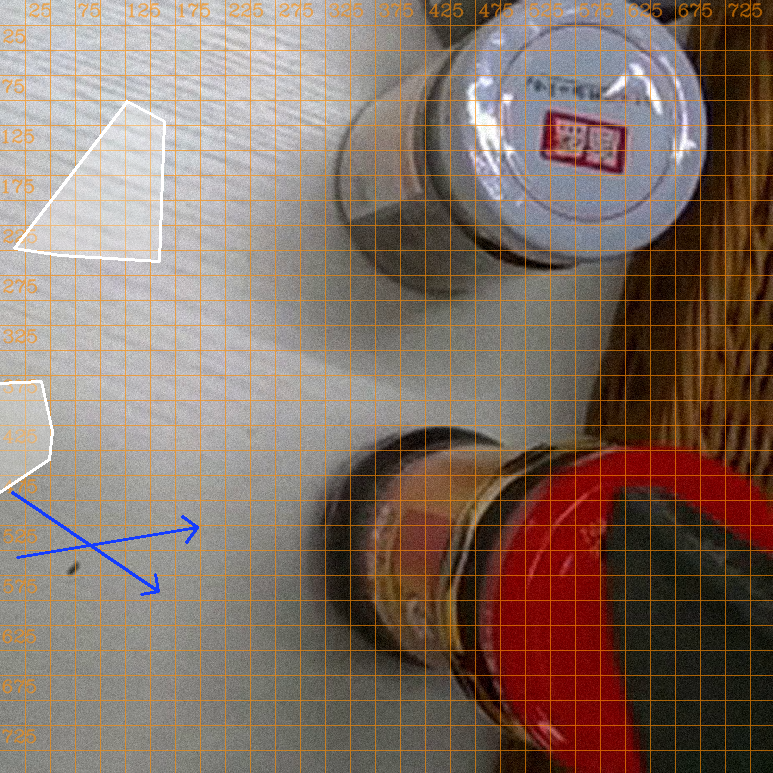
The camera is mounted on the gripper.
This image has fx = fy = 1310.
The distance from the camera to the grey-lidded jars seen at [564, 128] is 289 millimetres.
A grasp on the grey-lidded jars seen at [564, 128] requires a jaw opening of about 57 millimetres.
